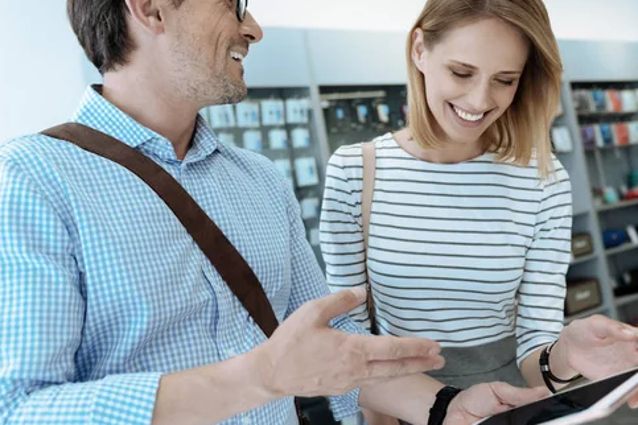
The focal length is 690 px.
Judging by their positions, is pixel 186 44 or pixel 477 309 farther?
pixel 477 309

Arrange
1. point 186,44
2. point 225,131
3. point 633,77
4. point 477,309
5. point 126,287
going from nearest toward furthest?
point 126,287 → point 186,44 → point 477,309 → point 225,131 → point 633,77

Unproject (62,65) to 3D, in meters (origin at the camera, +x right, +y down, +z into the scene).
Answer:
(-1.37, -0.79, 3.74)

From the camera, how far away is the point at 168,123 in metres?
1.35

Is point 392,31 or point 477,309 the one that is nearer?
point 477,309

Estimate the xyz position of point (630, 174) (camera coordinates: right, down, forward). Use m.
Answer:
(2.89, -0.35, 6.36)

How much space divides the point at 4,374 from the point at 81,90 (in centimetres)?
309

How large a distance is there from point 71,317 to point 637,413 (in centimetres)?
461

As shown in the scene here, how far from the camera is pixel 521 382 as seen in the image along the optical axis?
171cm

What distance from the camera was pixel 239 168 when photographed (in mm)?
1475

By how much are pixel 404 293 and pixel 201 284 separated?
64cm

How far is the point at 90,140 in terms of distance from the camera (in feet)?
3.98

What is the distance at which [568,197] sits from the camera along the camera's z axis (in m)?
1.74

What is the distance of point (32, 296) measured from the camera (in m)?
0.98

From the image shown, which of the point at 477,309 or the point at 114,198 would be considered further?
the point at 477,309

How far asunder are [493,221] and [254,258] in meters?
0.67

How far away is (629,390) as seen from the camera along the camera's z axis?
36.1 inches

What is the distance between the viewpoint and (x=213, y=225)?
49.3 inches

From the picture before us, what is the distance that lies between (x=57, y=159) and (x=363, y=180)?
33.0 inches

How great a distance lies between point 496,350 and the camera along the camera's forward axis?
1.68 metres

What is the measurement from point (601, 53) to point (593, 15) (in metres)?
0.69

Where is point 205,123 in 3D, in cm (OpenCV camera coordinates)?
(-24, -19, 145)

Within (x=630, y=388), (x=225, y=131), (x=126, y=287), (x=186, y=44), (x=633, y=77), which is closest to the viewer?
(x=630, y=388)
